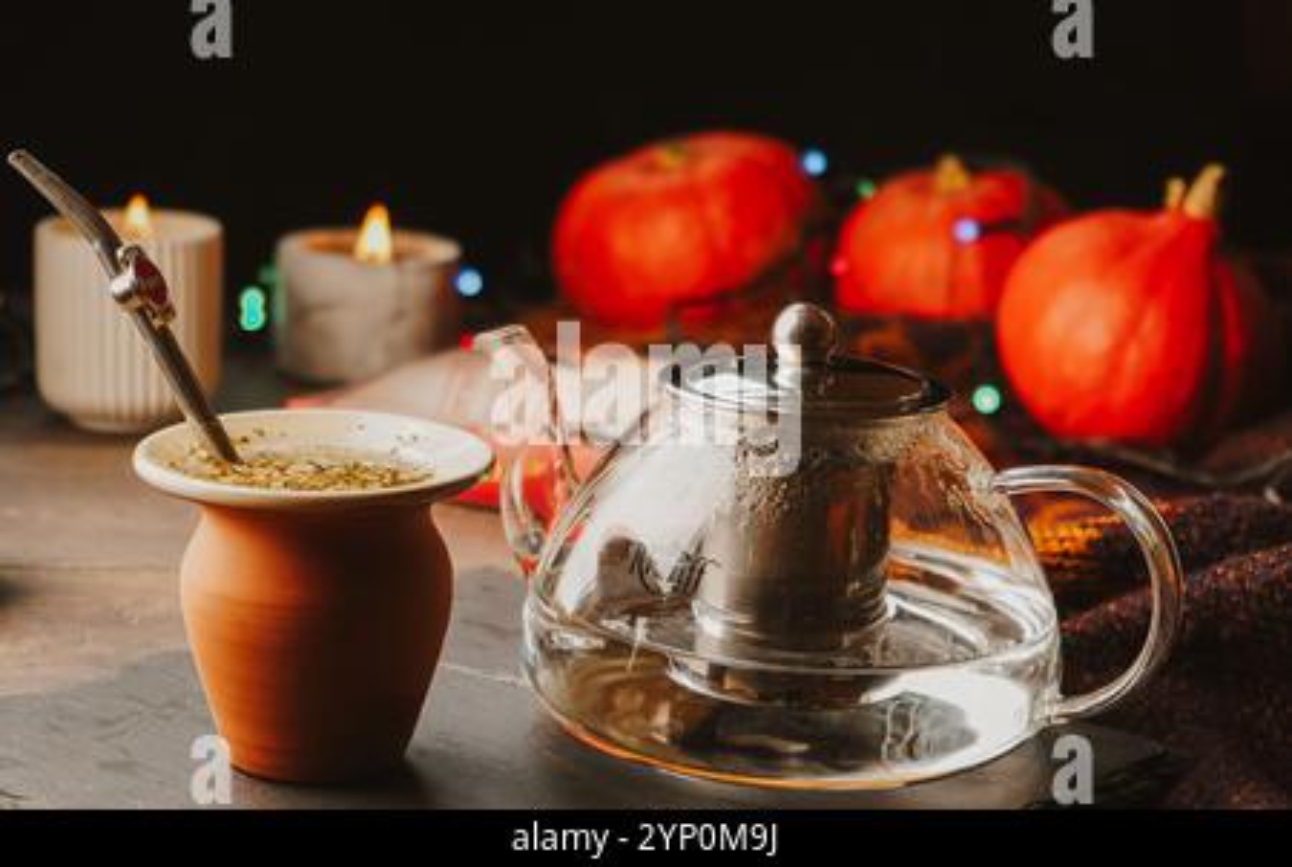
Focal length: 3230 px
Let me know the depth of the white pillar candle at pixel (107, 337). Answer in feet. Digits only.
5
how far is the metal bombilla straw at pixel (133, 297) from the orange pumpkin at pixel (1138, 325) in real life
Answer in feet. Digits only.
2
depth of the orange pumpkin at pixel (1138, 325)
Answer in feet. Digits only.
5
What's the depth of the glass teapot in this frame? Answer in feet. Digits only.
3
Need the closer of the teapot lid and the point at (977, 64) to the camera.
teapot lid
